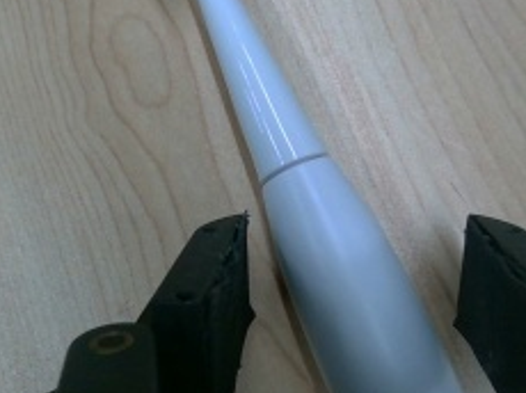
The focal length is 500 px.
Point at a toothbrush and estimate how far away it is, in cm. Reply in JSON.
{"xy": [380, 357], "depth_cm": 9.7}
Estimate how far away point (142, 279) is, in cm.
12.0
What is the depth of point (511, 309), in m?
0.08
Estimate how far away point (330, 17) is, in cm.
12.6
